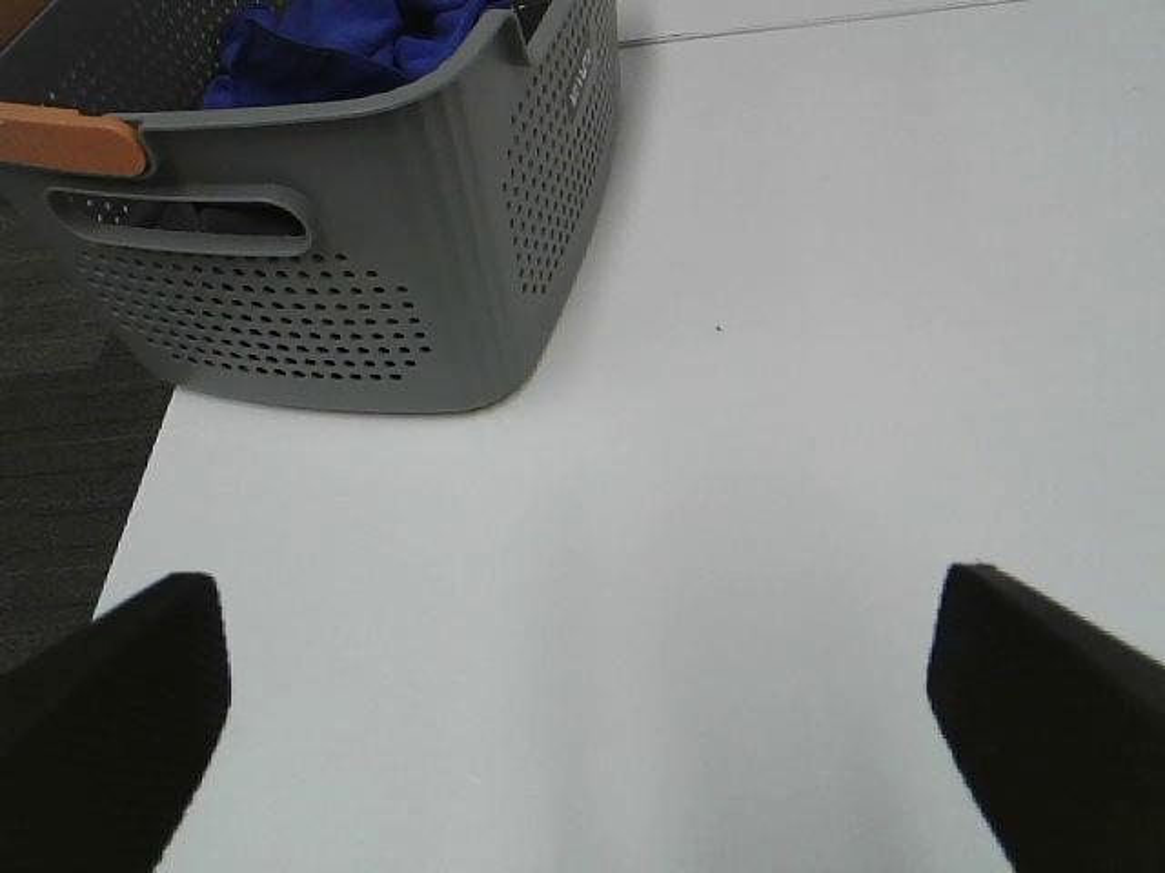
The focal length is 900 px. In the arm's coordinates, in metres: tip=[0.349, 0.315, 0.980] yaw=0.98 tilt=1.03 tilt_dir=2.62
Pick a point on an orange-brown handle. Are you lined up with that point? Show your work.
Orange-brown handle: at (64, 137)
Going straight down, the gripper lands: below the image
Error right in the image ≈ -0.200 m
Error up in the image ≈ 0.238 m
Image right, in the arm's axes = (cos(yaw), sin(yaw)) = (cos(0.98), sin(0.98)) = (0.557, 0.830)
Image up, in the arm's axes = (-sin(yaw), cos(yaw)) = (-0.830, 0.557)
Move = error right × image right + error up × image up = -0.200 × (0.557, 0.830) + 0.238 × (-0.830, 0.557) = (-0.309, -0.033) m
Goal = tip + move = (0.349, 0.315) + (-0.309, -0.033) = (0.040, 0.282) m
Distance to move = √((-0.309)² + (-0.033)²) = 0.311 m
Lined up (within 0.02 m)? 0.311 ≥ 0.02, so no
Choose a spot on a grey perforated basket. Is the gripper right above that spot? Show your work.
Grey perforated basket: at (366, 273)
Going straight down, the gripper lands: below the image
Error right in the image ≈ -0.104 m
Error up in the image ≈ 0.231 m
Image right, in the arm's axes = (cos(yaw), sin(yaw)) = (cos(0.98), sin(0.98)) = (0.557, 0.830)
Image up, in the arm's axes = (-sin(yaw), cos(yaw)) = (-0.830, 0.557)
Move = error right × image right + error up × image up = -0.104 × (0.557, 0.830) + 0.231 × (-0.830, 0.557) = (-0.250, 0.042) m
Goal = tip + move = (0.349, 0.315) + (-0.250, 0.042) = (0.099, 0.357) m
Distance to move = √((-0.250)² + 0.042²) = 0.254 m
Lined up (within 0.02 m)? 0.254 ≥ 0.02, so no
